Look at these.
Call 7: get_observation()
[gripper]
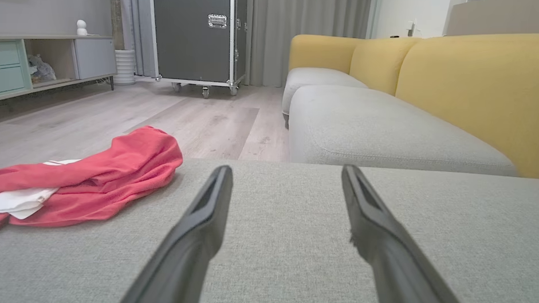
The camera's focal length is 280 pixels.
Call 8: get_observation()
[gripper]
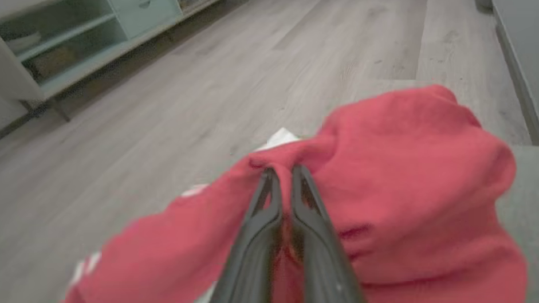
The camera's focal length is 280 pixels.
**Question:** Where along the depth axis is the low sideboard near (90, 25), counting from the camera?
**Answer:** 1.45m

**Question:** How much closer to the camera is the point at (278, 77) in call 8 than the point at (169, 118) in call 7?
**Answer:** 0.79m

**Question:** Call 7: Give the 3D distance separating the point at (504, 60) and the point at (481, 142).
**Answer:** 0.27m

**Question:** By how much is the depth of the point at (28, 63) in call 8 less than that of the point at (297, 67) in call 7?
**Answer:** 1.45m

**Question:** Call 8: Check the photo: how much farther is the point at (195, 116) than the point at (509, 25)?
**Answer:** 0.37m

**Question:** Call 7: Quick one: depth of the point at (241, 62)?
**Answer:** 3.02m

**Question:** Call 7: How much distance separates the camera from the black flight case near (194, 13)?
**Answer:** 2.46m

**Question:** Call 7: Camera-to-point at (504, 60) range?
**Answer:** 0.82m

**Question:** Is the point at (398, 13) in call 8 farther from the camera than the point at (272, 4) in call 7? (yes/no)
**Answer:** No

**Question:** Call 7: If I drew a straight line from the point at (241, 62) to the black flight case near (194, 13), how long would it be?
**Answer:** 0.70m

